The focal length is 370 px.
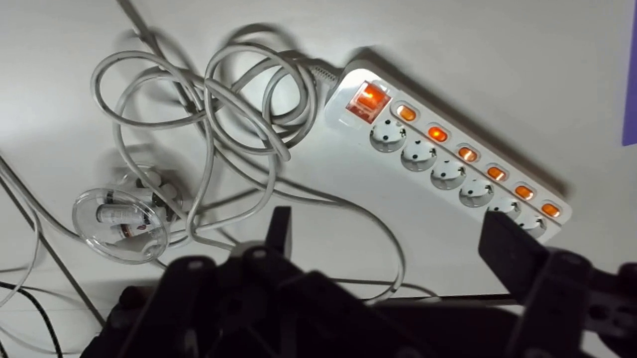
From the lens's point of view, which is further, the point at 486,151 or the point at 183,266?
the point at 486,151

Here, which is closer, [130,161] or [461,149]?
[461,149]

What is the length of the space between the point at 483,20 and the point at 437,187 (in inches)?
7.03

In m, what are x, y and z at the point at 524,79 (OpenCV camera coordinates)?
(0.214, -0.107, 0.384)

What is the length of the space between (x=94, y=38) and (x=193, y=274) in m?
0.41

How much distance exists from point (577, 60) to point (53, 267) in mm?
786

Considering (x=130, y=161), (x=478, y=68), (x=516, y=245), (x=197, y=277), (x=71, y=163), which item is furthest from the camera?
(x=71, y=163)

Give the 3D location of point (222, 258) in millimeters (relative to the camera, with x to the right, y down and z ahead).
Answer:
(-151, 120, 563)

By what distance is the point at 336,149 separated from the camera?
449mm

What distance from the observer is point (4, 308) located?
0.68 metres

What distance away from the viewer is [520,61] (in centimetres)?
37.5

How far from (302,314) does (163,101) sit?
409mm

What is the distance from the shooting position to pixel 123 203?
0.44 m

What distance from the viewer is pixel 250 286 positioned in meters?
0.11

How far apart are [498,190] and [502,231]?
0.30m

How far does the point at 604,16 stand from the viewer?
34.7 cm

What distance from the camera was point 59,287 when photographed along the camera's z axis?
2.076ft

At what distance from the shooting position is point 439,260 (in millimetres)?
530

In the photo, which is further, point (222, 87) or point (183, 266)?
point (222, 87)

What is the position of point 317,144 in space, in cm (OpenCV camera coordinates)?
(-0.4, -4.5, 44.8)

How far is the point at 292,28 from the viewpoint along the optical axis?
1.242ft

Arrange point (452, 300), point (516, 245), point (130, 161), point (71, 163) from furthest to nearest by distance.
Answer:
point (452, 300)
point (71, 163)
point (130, 161)
point (516, 245)

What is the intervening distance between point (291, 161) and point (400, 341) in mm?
400
